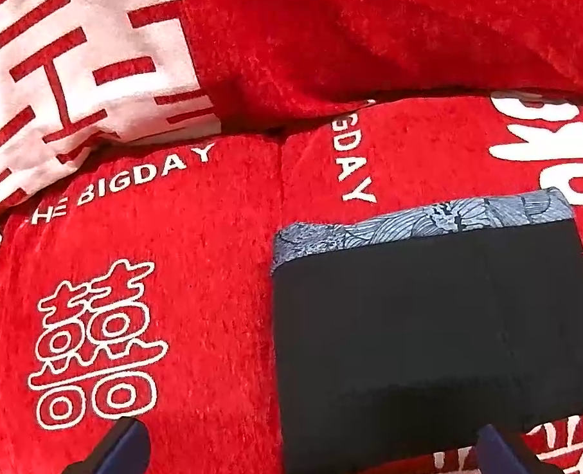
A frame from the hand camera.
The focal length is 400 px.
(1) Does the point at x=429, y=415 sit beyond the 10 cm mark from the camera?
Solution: yes
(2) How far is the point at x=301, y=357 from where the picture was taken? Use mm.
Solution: 273 mm
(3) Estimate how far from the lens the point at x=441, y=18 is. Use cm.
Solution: 33.7 cm
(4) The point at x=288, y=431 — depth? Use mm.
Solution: 256 mm
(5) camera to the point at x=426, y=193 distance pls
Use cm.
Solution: 38.8 cm
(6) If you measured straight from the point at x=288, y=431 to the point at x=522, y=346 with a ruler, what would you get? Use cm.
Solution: 18.2 cm
